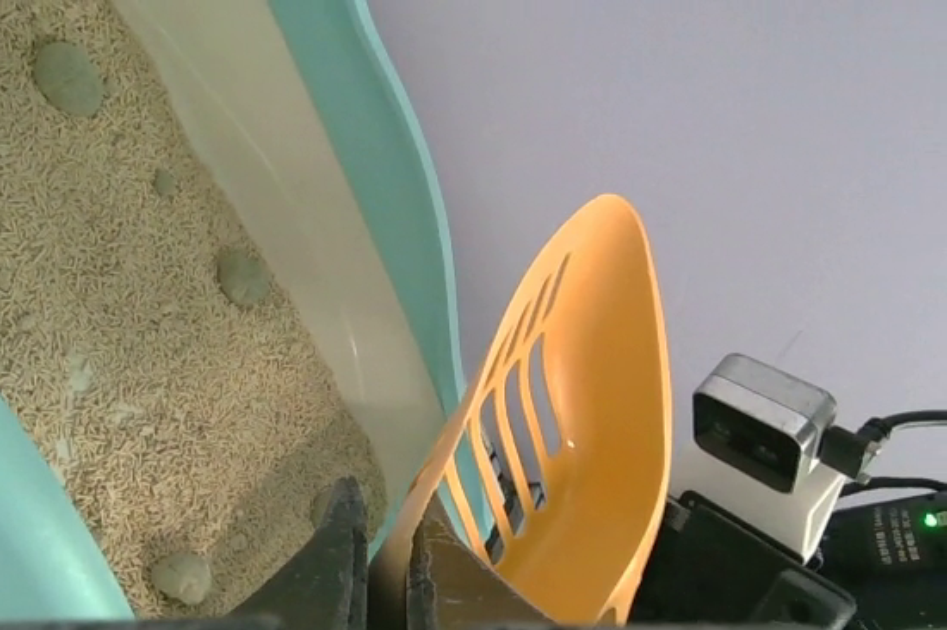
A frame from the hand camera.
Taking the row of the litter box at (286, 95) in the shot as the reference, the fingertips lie below it.
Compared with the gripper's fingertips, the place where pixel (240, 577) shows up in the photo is lower.
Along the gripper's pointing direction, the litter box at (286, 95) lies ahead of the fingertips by 0.311 m.
